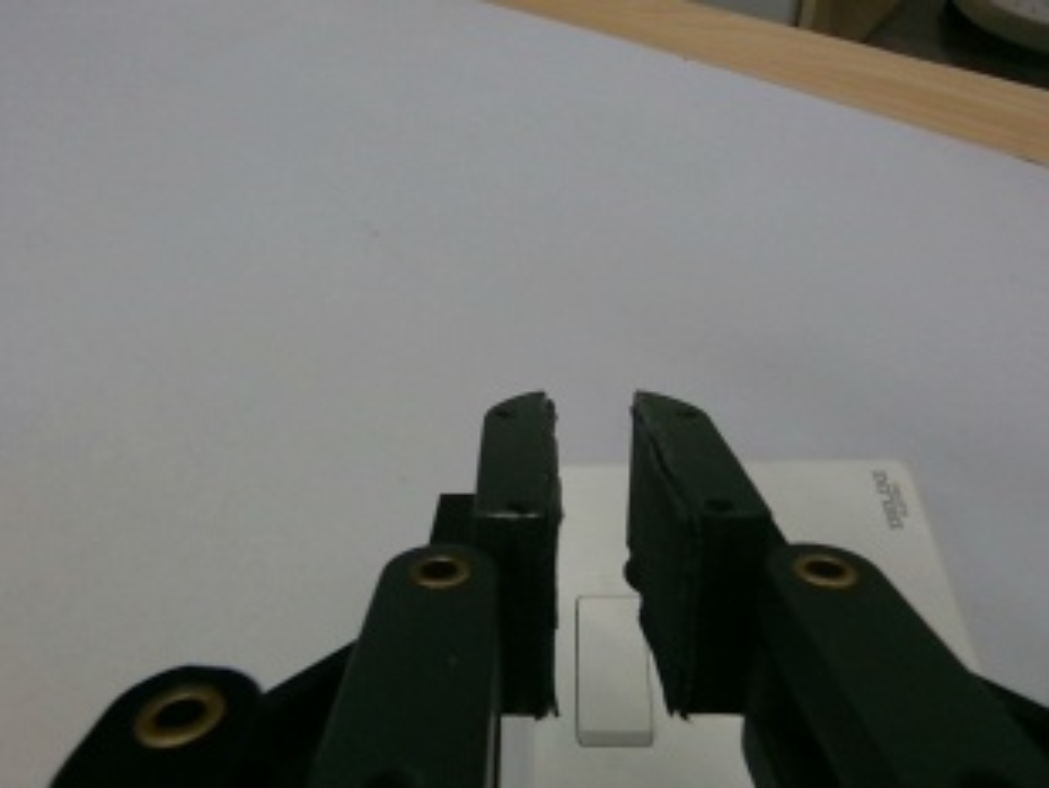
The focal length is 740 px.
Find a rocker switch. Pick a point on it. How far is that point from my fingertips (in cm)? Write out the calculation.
Where the fingertips would meet: at (584, 448), depth ≈ 11.2 cm
Rocker switch: at (610, 667), depth ≈ 14.4 cm
Forward = object depth − fingertip depth = 14.4 − 11.2 = 3.2 cm
Right of the fingertips ≈ 0.8 cm
Down from the fingertips ≈ 4.5 cm
Straight-line distance = √(forward² + right² + down²) = √(3.2² + 0.8² + 4.5²) = 5.6 cm
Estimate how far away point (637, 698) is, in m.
0.140
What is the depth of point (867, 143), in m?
0.290
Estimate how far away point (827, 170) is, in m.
0.281
